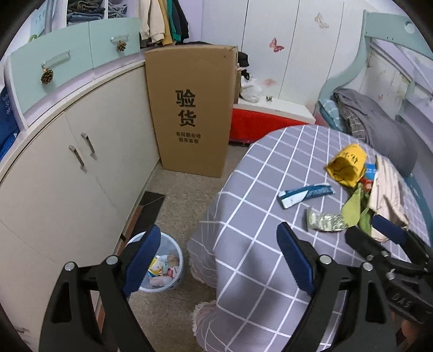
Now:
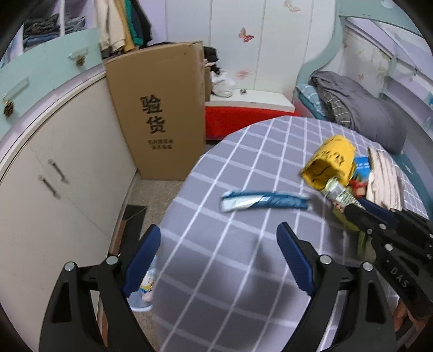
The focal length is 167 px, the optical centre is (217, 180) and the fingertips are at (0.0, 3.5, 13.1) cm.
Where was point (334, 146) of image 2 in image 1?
[351, 150]
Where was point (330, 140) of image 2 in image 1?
[348, 146]
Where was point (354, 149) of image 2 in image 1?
[366, 156]
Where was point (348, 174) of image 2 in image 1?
[360, 172]
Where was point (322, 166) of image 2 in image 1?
[341, 165]
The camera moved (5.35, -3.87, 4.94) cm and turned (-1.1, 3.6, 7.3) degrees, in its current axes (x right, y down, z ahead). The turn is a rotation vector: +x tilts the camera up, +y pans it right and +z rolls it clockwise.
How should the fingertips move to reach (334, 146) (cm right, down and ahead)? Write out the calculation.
In image 1: (351, 150)
Lens distortion: too large to triangulate
Depth ≈ 17.6 cm
Right of the camera ≈ 15.2 cm
Down from the camera ≈ -4.5 cm
Offset = (right, down, depth) − fingertips = (15.2, -4.5, 17.6) − (0.0, 3.5, 13.1) = (15.2, -8.0, 4.5) cm
Between the fingers? no
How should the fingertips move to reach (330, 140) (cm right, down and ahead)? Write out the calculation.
In image 1: (348, 146)
Lens distortion: too large to triangulate
Depth ≈ 19.6 cm
Right of the camera ≈ 16.3 cm
Down from the camera ≈ -5.8 cm
Offset = (right, down, depth) − fingertips = (16.3, -5.8, 19.6) − (0.0, 3.5, 13.1) = (16.3, -9.3, 6.5) cm
Between the fingers? no
